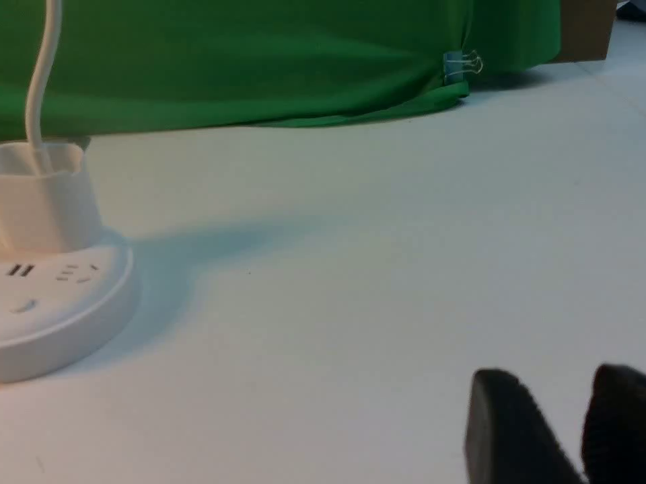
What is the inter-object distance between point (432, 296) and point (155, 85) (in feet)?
1.209

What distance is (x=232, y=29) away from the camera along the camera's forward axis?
58.3cm

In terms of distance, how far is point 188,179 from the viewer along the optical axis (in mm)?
532

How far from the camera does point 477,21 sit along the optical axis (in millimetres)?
625

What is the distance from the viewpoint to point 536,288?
389 millimetres

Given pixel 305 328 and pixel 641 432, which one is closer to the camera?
pixel 641 432

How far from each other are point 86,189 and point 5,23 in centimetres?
28.4

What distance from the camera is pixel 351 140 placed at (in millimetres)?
588

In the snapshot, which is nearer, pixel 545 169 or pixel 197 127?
pixel 545 169

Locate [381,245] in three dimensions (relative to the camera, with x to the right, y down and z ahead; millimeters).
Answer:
(42, 2, 437)

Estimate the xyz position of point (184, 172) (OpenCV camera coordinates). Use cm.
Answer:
(-12.4, -6.2, 54.5)

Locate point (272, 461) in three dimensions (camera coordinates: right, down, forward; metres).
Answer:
(-0.024, 0.104, 0.288)

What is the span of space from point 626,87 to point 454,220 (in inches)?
13.71

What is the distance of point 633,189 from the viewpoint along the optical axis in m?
0.488

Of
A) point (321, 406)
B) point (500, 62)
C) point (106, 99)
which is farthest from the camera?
point (500, 62)

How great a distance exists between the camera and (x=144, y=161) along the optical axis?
56.6 centimetres

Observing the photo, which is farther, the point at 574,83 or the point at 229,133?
the point at 574,83

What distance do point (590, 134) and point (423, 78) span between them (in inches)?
6.69

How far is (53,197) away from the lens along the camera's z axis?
1.214ft

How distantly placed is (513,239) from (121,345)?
0.895 ft

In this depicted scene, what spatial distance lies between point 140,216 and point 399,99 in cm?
29.7

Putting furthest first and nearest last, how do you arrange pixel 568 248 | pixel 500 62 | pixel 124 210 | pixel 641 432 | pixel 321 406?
pixel 500 62, pixel 124 210, pixel 568 248, pixel 321 406, pixel 641 432

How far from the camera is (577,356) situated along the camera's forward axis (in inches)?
13.29
